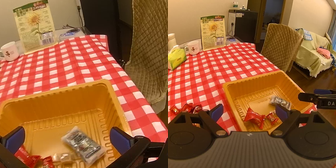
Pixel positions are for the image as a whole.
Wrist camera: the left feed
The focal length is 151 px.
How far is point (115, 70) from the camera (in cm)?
47.7
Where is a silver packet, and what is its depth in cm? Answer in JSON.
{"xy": [83, 144], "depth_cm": 27.6}
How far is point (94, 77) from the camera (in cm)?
47.0
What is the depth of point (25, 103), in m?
0.362
